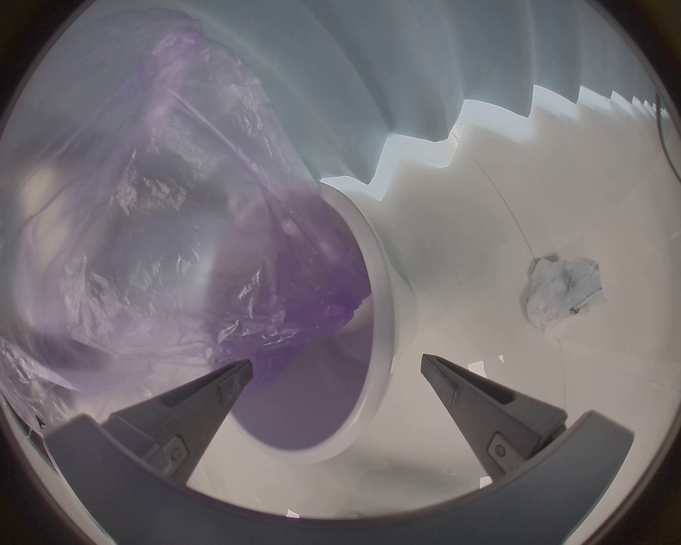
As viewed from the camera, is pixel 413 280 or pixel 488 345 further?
pixel 413 280

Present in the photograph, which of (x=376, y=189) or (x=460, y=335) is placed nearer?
(x=460, y=335)

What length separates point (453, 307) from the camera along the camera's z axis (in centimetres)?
25.6

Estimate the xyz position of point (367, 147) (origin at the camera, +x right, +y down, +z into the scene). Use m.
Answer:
(0.053, -0.240, 0.306)

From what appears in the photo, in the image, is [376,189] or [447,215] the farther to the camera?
[376,189]

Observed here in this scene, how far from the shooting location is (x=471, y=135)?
0.896ft

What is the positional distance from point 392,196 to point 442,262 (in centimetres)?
16.9

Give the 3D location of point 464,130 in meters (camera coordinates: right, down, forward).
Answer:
(0.269, -0.305, 0.282)

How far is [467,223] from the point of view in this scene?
26.5 centimetres

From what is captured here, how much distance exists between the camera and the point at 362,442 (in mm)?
277

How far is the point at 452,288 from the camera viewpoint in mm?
263

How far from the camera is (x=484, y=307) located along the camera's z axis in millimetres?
230

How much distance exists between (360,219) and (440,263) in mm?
240

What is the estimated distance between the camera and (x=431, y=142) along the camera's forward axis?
1.047 feet

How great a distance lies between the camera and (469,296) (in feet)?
0.807

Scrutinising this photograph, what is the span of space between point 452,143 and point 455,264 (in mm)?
261

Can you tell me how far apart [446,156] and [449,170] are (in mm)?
39

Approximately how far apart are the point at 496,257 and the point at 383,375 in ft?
0.918

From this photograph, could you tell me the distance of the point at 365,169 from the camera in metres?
0.328

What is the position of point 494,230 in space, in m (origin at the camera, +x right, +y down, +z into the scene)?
(0.251, -0.069, 0.238)

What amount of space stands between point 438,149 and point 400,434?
1.802 feet
